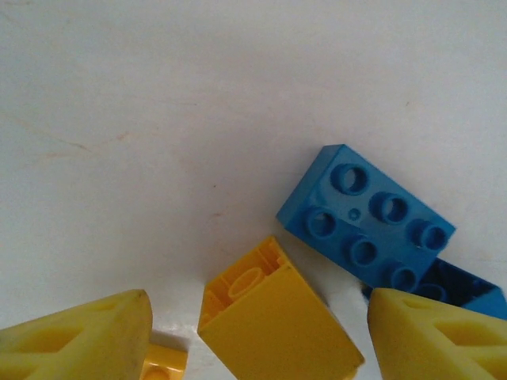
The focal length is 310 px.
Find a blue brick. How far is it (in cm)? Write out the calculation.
Location: (347, 210)
Opposite edges: (302, 177), (428, 267)
Size in pixels = sqrt((428 - 302)**2 + (267 - 177)**2) = 155 px
Actual size ~ 5.0 cm
Distance = focal length * actual size / size in pixels = 310 * 5.0 / 155 = 10.0 cm
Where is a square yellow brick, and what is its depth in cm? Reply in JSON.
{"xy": [264, 322], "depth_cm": 8.4}
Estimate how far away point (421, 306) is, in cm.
7.7
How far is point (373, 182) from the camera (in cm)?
9.5
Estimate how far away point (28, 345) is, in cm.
6.5
